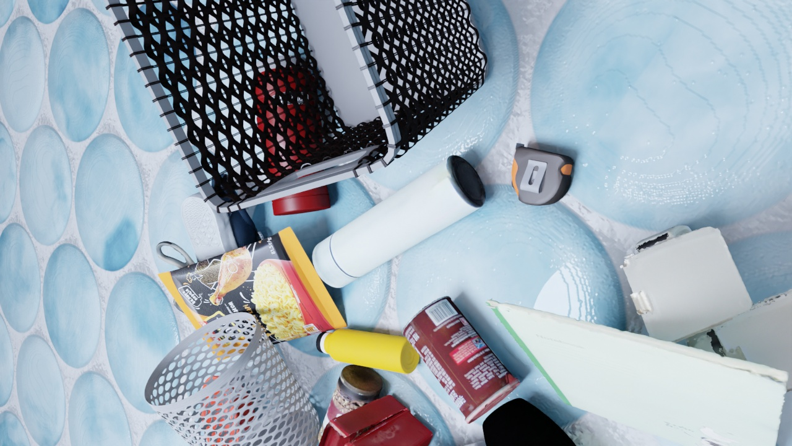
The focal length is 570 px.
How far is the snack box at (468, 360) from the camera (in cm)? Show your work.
Edge pixels: (419, 311), (496, 404)
Actual size parallel to the image plane ≈ 13.3 cm
Size in the image = √((496 - 419)² + (404 - 311)²) = 121 px
Distance = focal length · actual size / size in the image = 570 · 13.3 / 121 = 62.7 cm
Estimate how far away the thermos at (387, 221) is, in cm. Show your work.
Edge pixels: (319, 275), (478, 174)
Actual size parallel to the image plane ≈ 22.3 cm
Size in the image = √((478 - 319)² + (275 - 174)²) = 188 px
Distance = focal length · actual size / size in the image = 570 · 22.3 / 188 = 67.6 cm
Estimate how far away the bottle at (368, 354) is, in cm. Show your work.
Edge pixels: (316, 340), (420, 357)
Actual size parallel to the image plane ≈ 13.3 cm
Size in the image = √((420 - 316)² + (357 - 340)²) = 105 px
Distance = focal length · actual size / size in the image = 570 · 13.3 / 105 = 72.2 cm
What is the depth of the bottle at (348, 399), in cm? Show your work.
Edge pixels: (352, 365), (321, 445)
Actual size parallel to the image plane ≈ 11.2 cm
Size in the image = √((352 - 321)² + (445 - 365)²) = 86 px
Distance = focal length · actual size / size in the image = 570 · 11.2 / 86 = 74.2 cm
